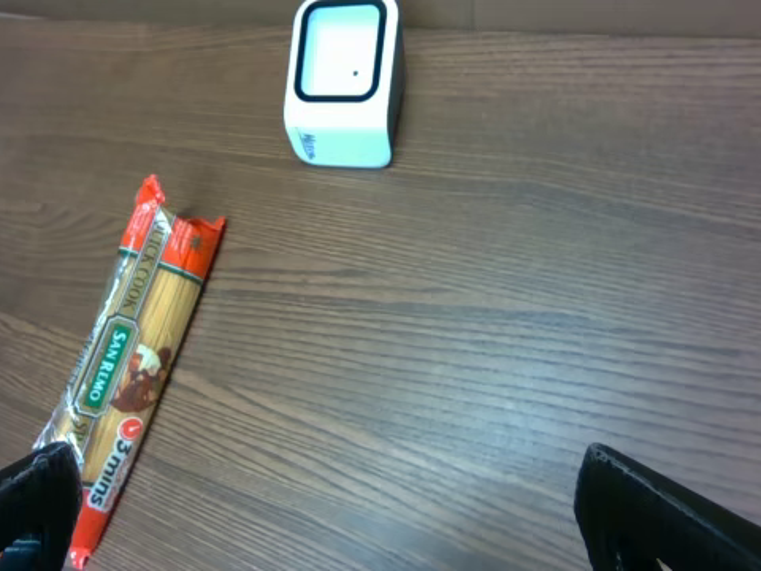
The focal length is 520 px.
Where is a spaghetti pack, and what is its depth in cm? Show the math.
Location: (102, 414)
Edges: (79, 358), (160, 391)
Size in pixels = sqrt((160 - 79)^2 + (391 - 358)^2) = 87 px
True size: about 6.8 cm
Distance from the camera = focal length * true size / size in pixels = 520 * 6.8 / 87 = 40.6 cm
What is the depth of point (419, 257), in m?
0.417
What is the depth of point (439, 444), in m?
0.364
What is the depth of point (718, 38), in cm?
40.9
